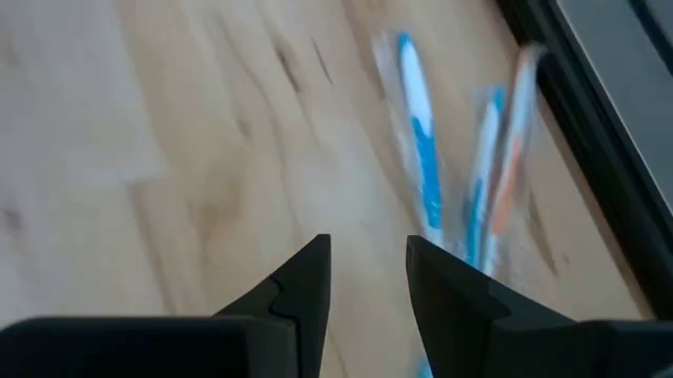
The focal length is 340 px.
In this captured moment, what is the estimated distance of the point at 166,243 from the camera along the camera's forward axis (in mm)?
173

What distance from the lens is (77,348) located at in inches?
1.41

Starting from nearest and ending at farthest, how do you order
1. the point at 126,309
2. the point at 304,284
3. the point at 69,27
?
1. the point at 304,284
2. the point at 126,309
3. the point at 69,27

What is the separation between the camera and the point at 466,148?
201mm

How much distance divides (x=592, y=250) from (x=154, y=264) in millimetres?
243

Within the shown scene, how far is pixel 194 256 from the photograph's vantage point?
0.17 m

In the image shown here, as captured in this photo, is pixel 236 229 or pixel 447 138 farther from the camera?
pixel 447 138

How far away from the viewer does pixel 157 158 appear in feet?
0.59

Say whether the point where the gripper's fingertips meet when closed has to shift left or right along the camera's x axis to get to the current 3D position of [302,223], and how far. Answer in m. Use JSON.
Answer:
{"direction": "left", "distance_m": 0.029}

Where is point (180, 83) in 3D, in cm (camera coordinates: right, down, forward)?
(-8.8, -6.0, 19.0)

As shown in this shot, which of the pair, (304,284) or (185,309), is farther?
(185,309)

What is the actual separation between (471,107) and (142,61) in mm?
193

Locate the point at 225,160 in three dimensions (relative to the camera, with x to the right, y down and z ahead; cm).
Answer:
(-6.0, -1.6, 18.5)

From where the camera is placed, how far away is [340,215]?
18.5 centimetres

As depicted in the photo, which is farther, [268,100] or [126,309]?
[268,100]

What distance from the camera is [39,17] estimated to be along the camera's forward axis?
189 millimetres

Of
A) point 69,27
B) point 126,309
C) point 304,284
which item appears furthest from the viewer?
point 69,27

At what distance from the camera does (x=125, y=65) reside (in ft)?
0.62

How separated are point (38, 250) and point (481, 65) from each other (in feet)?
0.87

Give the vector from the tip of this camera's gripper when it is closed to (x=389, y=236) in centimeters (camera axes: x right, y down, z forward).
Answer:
(1.8, 0.7, 7.7)

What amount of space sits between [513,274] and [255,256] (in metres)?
0.14

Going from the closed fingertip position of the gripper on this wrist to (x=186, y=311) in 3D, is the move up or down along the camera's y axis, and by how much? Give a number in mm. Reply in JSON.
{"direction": "down", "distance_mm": 41}

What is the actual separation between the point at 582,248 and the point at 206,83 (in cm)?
23.6

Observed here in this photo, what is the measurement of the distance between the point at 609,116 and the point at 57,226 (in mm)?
306

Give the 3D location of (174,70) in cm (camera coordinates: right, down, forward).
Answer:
(-9.2, -6.8, 19.2)

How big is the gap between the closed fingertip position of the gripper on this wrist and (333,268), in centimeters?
7.4

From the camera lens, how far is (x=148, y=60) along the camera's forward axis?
19.1 cm
